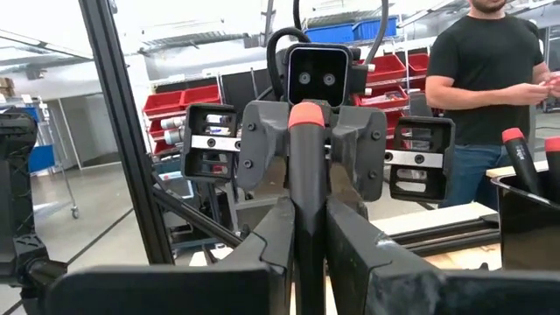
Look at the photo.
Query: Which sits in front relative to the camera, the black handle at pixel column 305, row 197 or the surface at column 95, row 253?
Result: The black handle at pixel column 305, row 197.
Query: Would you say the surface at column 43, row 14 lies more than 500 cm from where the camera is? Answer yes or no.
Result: No.
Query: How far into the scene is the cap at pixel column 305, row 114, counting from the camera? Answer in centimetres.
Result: 11.2 cm.
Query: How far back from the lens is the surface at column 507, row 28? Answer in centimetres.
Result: 115.4 cm.
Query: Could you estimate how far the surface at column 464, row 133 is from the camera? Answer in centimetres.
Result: 119.8 cm.
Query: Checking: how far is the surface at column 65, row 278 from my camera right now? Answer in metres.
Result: 0.034 m.
